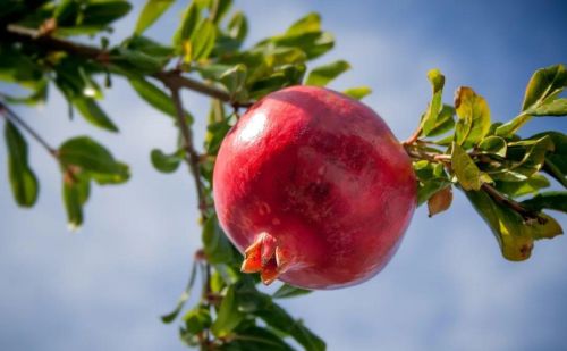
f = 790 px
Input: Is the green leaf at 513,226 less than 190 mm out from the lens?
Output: Nope.
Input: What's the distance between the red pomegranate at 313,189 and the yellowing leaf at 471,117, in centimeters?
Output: About 9 cm.
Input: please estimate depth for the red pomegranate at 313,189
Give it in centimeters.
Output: About 32 cm.
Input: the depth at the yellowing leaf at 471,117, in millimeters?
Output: About 362 mm.
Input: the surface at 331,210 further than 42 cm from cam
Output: Nope.
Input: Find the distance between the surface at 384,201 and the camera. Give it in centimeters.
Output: About 33 cm.
